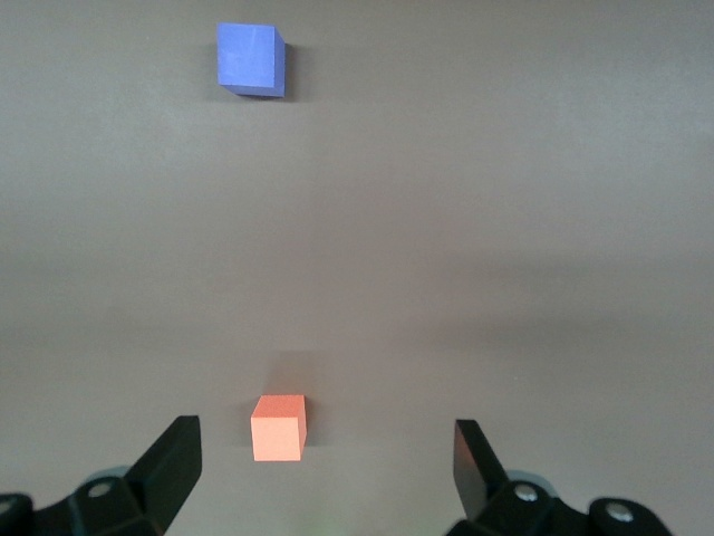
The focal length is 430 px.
Operator: Which is safer from a crop that removes the bottom part of the photo, the blue block at [251, 49] or the orange block at [279, 427]? Format: JSON
Robot: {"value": "the blue block"}
Operator: For a loop over y counting up from 0 in top-left-origin pixel coordinates, which is reached first, the orange block at [279, 427] or the blue block at [251, 49]? Format: JSON
Robot: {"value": "the blue block"}
